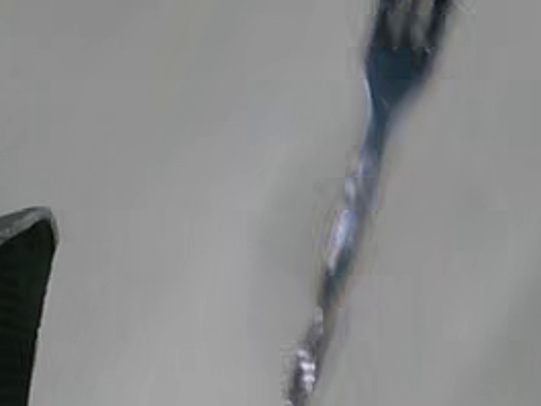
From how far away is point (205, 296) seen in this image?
16.8cm

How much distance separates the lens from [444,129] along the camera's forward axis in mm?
157

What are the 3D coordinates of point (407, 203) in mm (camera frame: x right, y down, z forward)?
(27, 0, 159)

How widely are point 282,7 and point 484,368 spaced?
82mm

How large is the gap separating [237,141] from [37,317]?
3.07 inches

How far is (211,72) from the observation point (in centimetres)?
17.0

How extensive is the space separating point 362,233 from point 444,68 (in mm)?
36

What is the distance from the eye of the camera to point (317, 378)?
163 millimetres

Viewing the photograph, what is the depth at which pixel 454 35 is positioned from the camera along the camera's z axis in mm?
156

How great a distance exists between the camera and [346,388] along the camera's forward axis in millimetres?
161

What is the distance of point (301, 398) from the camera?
0.16 m

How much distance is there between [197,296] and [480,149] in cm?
6.5

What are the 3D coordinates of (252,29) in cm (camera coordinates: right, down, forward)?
(-0.4, -3.6, 16.8)

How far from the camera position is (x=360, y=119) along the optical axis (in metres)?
0.16

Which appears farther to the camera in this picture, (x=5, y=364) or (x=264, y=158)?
(x=264, y=158)

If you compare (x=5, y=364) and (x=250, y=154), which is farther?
(x=250, y=154)

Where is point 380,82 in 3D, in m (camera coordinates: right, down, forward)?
(0.022, -0.024, 0.160)

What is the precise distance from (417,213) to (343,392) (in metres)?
0.04

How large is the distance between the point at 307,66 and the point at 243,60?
1.4 centimetres

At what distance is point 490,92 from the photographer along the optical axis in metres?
0.15
